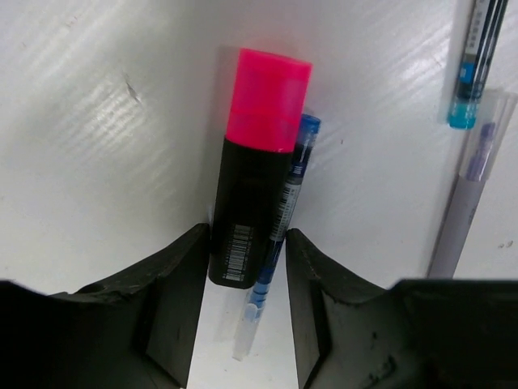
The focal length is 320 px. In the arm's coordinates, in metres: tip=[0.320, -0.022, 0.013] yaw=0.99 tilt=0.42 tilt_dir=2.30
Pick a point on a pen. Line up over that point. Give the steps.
Pen: at (286, 212)
Spot straight below the gripper: (246, 233)
Offset right in the image ≈ 0.018 m
Offset up in the image ≈ 0.012 m
Image right, in the arm's axes = (cos(yaw), sin(yaw)) = (cos(0.99), sin(0.99)) = (0.549, 0.836)
Image up, in the arm's axes = (-sin(yaw), cos(yaw)) = (-0.836, 0.549)
Move = offset right × image right + offset up × image up = 0.018 × (0.549, 0.836) + 0.012 × (-0.836, 0.549) = (0.000, 0.022) m
Goal = tip + move = (0.320, -0.022) + (0.000, 0.022) = (0.320, 0.000) m
Distance to move = √(0.000² + 0.022²) = 0.022 m
Lined up to begin with (within 0.02 m)? 0.022 ≥ 0.02, so no
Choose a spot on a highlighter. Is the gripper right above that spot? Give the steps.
Highlighter: at (255, 186)
Spot straight below the gripper: (246, 233)
Offset right in the image ≈ 0.004 m
Offset up in the image ≈ 0.029 m
Image right, in the arm's axes = (cos(yaw), sin(yaw)) = (cos(0.99), sin(0.99)) = (0.549, 0.836)
Image up, in the arm's axes = (-sin(yaw), cos(yaw)) = (-0.836, 0.549)
Move = offset right × image right + offset up × image up = 0.004 × (0.549, 0.836) + 0.029 × (-0.836, 0.549) = (-0.022, 0.019) m
Goal = tip + move = (0.320, -0.022) + (-0.022, 0.019) = (0.298, -0.003) m
Distance to move = √((-0.022)² + 0.019²) = 0.029 m
Lined up (within 0.02 m)? 0.029 ≥ 0.02, so no
